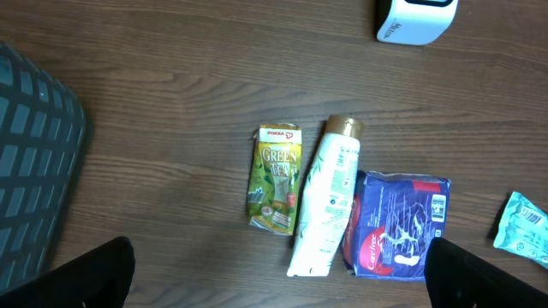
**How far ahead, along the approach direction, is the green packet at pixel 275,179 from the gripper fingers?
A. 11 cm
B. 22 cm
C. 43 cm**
B. 22 cm

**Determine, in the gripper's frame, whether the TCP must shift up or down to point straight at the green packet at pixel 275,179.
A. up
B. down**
B. down

